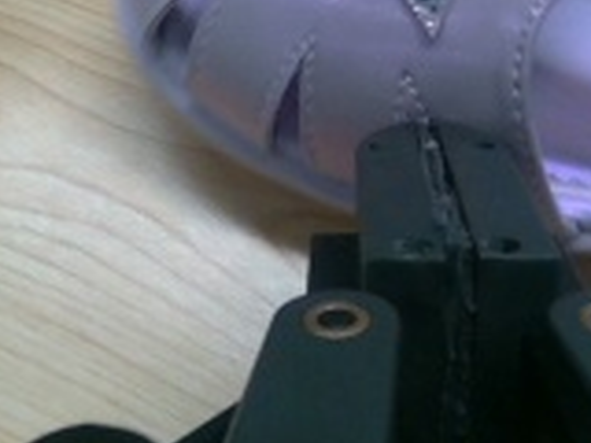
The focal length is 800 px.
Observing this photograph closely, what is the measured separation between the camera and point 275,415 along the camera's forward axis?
6.3cm

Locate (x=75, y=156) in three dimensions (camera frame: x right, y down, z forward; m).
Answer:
(-0.038, -0.012, 0.143)

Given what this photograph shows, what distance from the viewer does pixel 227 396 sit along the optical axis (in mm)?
125

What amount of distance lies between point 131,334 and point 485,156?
66mm

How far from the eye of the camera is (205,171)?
141mm

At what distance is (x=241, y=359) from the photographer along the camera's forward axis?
127mm

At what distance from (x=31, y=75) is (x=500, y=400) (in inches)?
4.25

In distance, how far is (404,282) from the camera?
0.078 metres

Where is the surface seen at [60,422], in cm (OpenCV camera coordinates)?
(-3.4, 2.9, 12.5)

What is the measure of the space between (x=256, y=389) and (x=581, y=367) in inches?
1.05

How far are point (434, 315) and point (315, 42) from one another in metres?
0.052

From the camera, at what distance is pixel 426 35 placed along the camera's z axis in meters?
0.100

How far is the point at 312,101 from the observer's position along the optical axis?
0.362 feet

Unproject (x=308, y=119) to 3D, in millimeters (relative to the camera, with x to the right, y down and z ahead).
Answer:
(2, -15, 114)

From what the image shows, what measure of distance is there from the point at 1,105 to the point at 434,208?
0.094 meters

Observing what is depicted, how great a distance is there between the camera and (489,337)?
0.078 meters

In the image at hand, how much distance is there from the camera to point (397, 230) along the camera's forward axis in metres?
0.081

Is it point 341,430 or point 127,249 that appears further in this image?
point 127,249

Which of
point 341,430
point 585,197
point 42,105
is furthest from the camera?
point 42,105

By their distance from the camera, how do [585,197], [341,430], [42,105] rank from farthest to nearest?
1. [42,105]
2. [585,197]
3. [341,430]

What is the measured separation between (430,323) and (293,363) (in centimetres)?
1.7

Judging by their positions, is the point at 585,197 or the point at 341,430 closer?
the point at 341,430

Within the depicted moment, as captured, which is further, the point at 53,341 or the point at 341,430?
the point at 53,341
